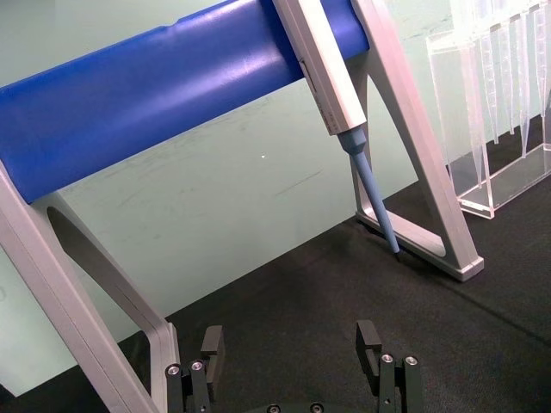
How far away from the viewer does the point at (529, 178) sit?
36.6 centimetres.
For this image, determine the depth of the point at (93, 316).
21.7 centimetres.
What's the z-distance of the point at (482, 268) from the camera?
29.5 centimetres.
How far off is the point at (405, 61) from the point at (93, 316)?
28.3 centimetres.
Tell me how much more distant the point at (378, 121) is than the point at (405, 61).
52.2 centimetres.
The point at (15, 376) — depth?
68.5 centimetres.
